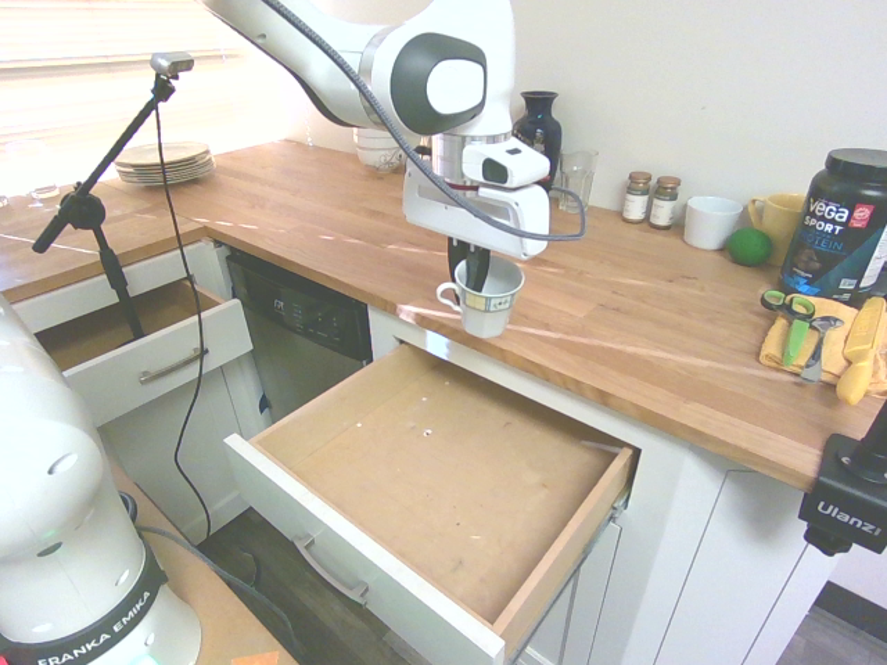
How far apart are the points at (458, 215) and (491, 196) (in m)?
0.059
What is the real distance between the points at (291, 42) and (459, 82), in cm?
15.9
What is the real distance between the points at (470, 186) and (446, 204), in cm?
5.2
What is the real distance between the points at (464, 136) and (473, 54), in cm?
8.5
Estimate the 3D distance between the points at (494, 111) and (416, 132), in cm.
10.2
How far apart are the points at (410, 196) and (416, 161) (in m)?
0.042
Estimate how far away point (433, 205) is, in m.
0.654
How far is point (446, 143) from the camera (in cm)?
56.9
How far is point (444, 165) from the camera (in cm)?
58.3
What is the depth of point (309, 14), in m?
0.499
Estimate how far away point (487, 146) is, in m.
0.562
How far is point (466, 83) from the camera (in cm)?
49.2
